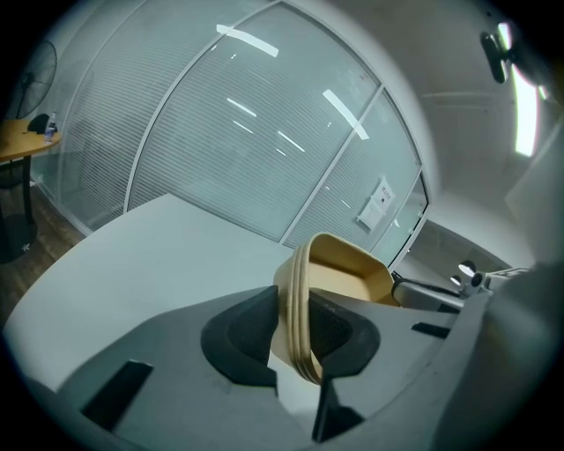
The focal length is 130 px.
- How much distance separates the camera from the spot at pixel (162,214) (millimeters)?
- 445 mm
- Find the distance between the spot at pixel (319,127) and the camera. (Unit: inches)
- 28.1 in
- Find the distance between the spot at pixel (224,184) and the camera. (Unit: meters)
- 0.703 m
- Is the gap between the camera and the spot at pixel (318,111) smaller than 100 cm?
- yes
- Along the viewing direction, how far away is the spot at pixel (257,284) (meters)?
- 0.468 m
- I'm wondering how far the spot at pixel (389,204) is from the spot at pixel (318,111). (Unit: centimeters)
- 113.6 cm
